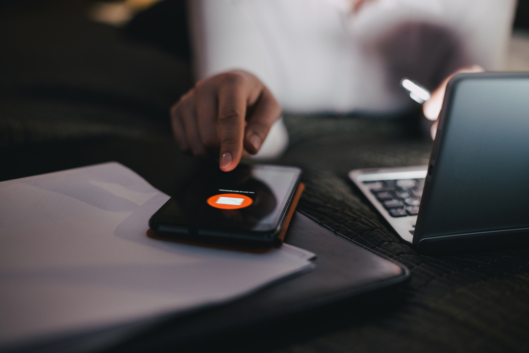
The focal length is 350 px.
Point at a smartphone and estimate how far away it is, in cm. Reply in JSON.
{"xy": [230, 205], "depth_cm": 21.9}
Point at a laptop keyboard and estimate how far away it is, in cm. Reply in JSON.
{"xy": [399, 195], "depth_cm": 26.5}
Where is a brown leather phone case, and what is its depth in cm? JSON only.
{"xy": [235, 243], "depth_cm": 19.4}
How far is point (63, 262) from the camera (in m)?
0.180
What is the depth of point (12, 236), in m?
0.196
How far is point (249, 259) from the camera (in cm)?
18.5
